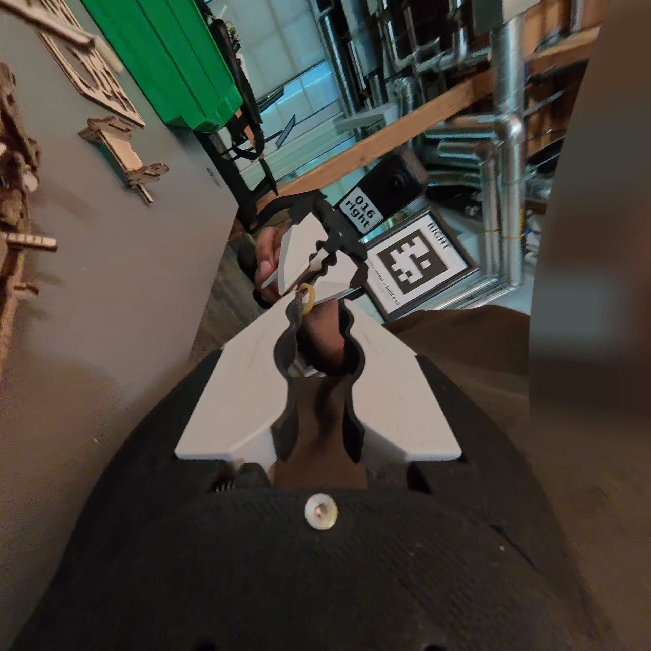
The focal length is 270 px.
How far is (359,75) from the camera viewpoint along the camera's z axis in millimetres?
4536

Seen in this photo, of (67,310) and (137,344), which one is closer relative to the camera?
(67,310)

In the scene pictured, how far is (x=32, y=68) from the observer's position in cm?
15.8

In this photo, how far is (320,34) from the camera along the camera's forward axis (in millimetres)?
4837

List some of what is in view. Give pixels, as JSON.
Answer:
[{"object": "band", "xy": [308, 294]}]

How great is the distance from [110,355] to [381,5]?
4.967 meters

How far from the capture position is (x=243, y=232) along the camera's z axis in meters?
2.729

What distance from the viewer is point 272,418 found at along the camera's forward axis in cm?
7.1

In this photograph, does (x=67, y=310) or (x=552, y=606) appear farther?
(x=67, y=310)

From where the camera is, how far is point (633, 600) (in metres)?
0.143

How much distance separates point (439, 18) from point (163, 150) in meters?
4.588

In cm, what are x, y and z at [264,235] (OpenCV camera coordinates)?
(-5.1, -7.6, 22.9)

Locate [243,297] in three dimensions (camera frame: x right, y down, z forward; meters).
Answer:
(-0.156, -0.053, 0.521)

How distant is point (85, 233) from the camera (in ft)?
0.448

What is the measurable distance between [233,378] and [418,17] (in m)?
5.034

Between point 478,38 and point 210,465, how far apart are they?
3.654m

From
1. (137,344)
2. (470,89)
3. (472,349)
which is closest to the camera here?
(137,344)

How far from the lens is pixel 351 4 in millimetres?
3788
